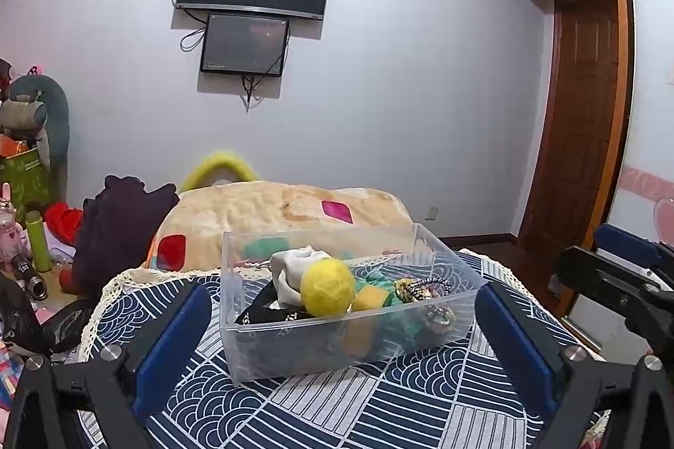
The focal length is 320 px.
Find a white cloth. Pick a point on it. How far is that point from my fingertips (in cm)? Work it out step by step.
Where the fingertips would meet: at (344, 277), depth ≈ 13.1 cm
White cloth: at (287, 265), depth ≈ 26.2 cm
Ahead = object depth − fingertip depth = 26.2 − 13.1 = 13.1 cm
Right of the fingertips ≈ -4.8 cm
Down from the fingertips ≈ 2.5 cm
Straight-line distance = √(ahead² + right² + down²) = √(13.1² + (-4.8)² + 2.5²) = 14.2 cm
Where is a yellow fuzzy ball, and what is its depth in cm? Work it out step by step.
Location: (327, 286)
Opposite edges: (327, 258), (327, 316)
Size in the image = 316 − 258 = 58 px
Actual size ≈ 4.6 cm
Distance from the camera = focal length × actual size / size in the image = 320 × 4.6 / 58 = 25.4 cm
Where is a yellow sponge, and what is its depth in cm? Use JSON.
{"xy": [368, 298], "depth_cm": 27.3}
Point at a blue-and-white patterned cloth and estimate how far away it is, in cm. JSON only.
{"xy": [409, 444], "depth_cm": 19.0}
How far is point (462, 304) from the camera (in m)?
0.282
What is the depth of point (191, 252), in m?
0.624
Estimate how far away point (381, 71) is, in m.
1.636
